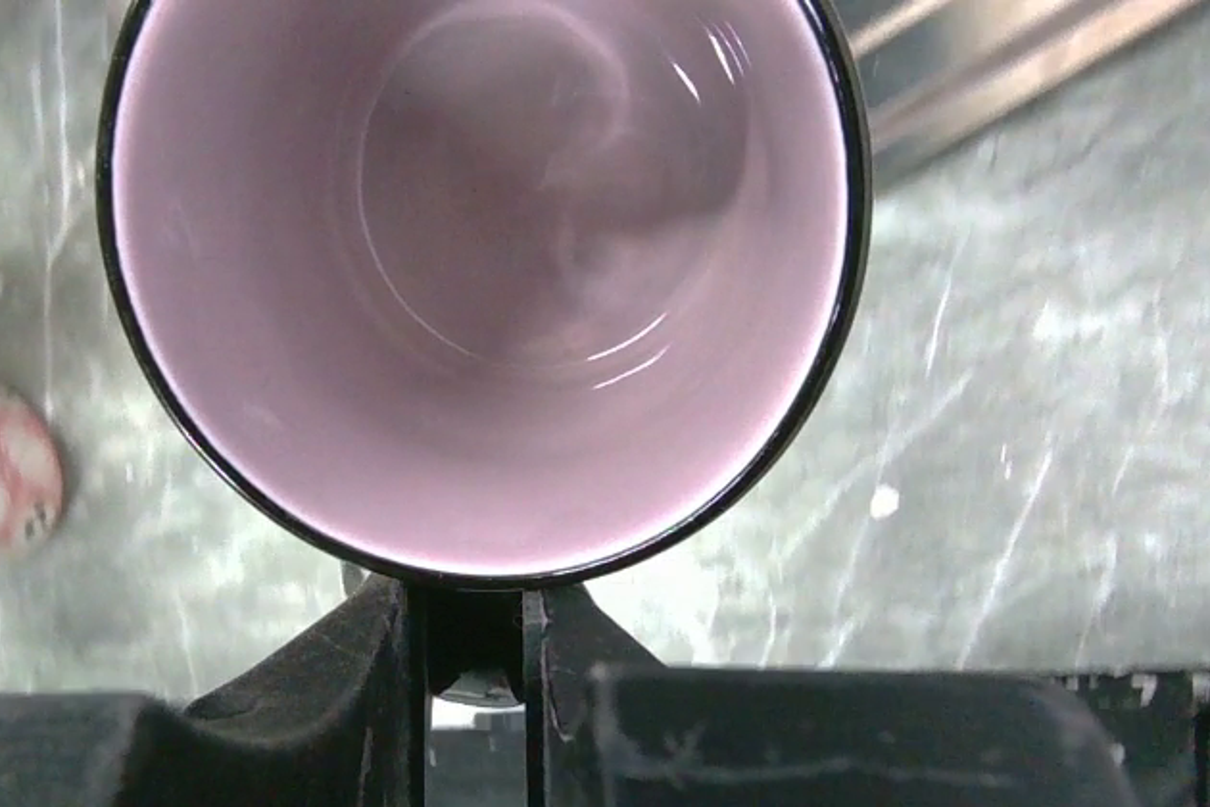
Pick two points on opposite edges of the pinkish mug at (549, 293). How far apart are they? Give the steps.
Physical span ≈ 8.8 cm
Edges: (112, 293), (859, 293)
Apparent span = 859 - 112 = 747 px
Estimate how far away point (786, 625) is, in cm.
33.0
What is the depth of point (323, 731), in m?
0.06
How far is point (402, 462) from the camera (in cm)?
12.5
